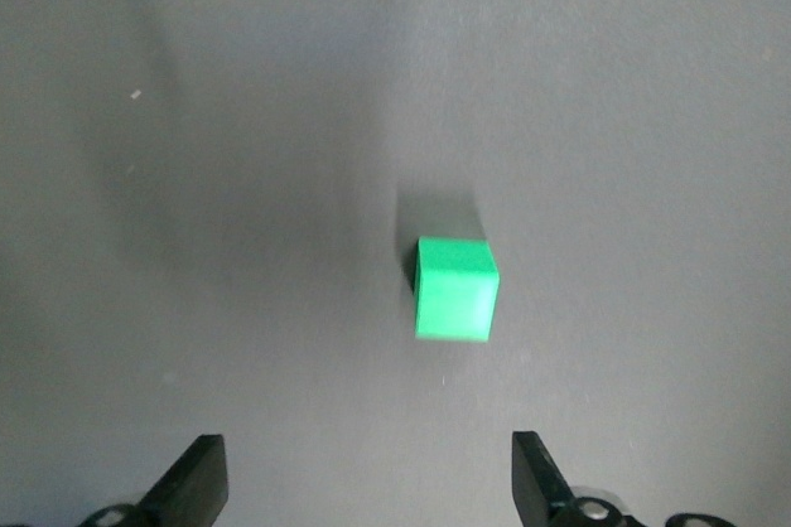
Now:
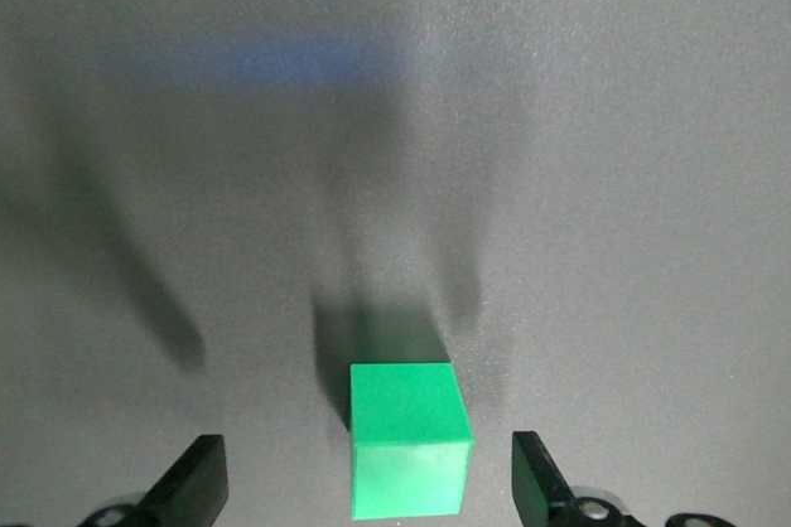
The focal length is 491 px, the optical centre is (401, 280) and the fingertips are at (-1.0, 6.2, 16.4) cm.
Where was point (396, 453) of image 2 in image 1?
[448, 279]
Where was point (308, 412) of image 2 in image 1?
[386, 273]
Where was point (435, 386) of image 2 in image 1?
[476, 249]
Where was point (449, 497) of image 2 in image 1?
[482, 322]
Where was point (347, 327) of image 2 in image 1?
[416, 209]
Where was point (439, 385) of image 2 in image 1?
[478, 249]
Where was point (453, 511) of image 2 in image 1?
[484, 336]
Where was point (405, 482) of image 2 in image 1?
[453, 306]
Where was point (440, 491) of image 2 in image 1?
[476, 315]
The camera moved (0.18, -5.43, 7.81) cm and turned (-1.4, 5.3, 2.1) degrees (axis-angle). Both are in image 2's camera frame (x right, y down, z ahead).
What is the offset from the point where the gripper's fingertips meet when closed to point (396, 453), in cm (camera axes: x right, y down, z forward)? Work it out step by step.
Match in image 1: (448, 279)
Lens distortion: small
With the camera's turn undone = (448, 279) rotated by (1.4, -5.3, -2.1) degrees = (402, 266)
Parallax in y = 266 − 453 = -187 px
Pixels from centre = 266 − 280 = -14 px
Depth = (focal length × move down − pixels from centre × move ahead) / parallax = (491 × (-5.43) − (-14) × 7.81) / (-187) = (-2666.13 − (-109.34)) / (-187) = -2556.79 / (-187) = 13.7 cm
Right of the camera = (x − centre x) × depth / focal length = (396 − 401) × 13.7 / 491 = -0.1 cm
Down from the camera = (y − centre y) × depth / focal length = (453 − 280) × 13.7 / 491 = 4.8 cm
From the fingertips = (right, down, depth) − fingertips = (-0.1, 4.8, 13.7) − (-1.0, 6.2, 16.4) = (0.9, -1.4, -2.7) cm
Would closing now pinch that exact spot? maybe
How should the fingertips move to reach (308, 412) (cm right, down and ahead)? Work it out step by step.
Match in image 1: (386, 273)
Lens distortion: small
With the camera's turn undone = (386, 273) rotated by (1.4, -5.3, -2.1) degrees = (340, 262)
Parallax in y = 262 − 412 = -150 px
Pixels from centre = 262 − 280 = -18 px
Depth = (focal length × move down − pixels from centre × move ahead) / parallax = (491 × (-5.43) − (-18) × 7.81) / (-150) = (-2666.13 − (-140.58)) / (-150) = -2525.55 / (-150) = 16.8 cm
Right of the camera = (x − centre x) × depth / focal length = (308 − 401) × 16.8 / 491 = -3.2 cm
Down from the camera = (y − centre y) × depth / focal length = (412 − 280) × 16.8 / 491 = 4.5 cm
From the fingertips = (right, down, depth) − fingertips = (-3.2, 4.5, 16.8) − (-1.0, 6.2, 16.4) = (-2.2, -1.7, 0.4) cm
Would closing now pinch that exact spot? maybe
